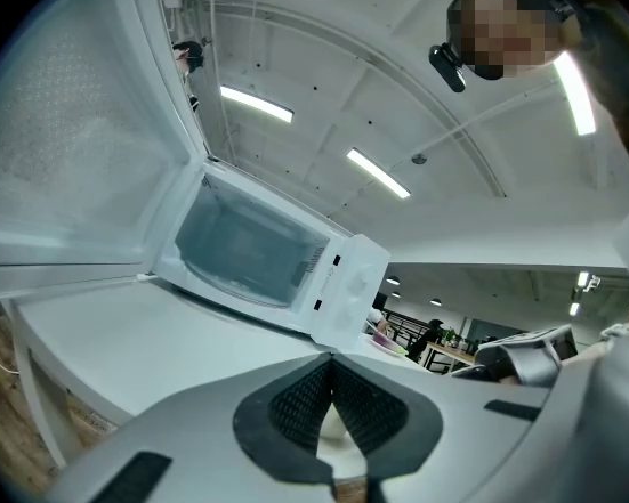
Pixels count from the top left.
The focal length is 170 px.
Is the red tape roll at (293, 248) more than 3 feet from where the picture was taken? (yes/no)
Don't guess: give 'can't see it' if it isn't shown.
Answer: can't see it
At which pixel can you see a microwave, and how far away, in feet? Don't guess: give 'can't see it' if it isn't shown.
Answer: (261, 253), 1.8 feet
